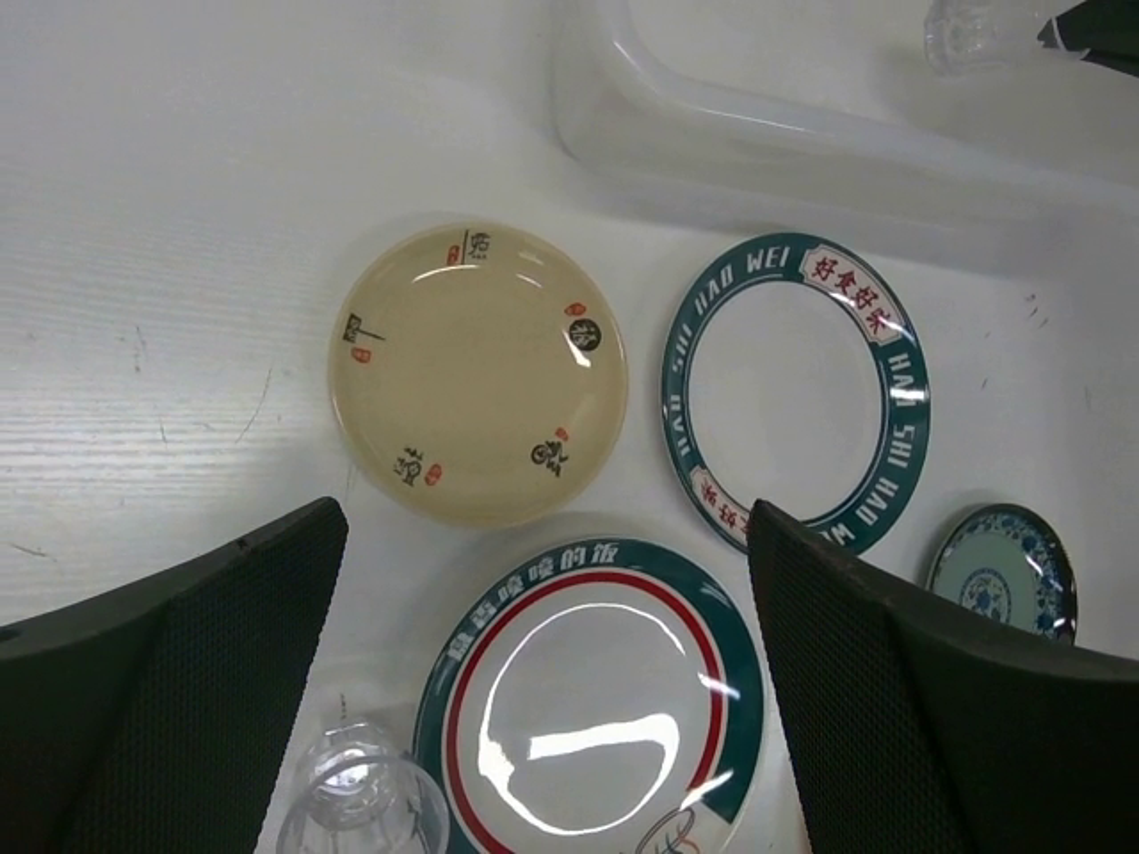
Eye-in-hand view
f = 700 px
**Can you tell how far the cream plate near (481, 383) is from the camera?**
358 millimeters

**What distance is the green-rimmed plate near (792, 390) from the camera at?**
435 millimeters

**Does the cream plate near (481, 383) stretch wider than 300 millimeters?**
No

**Measure the cream plate near (481, 383) to the green-rimmed plate near (792, 390), straight line.**
200 millimeters

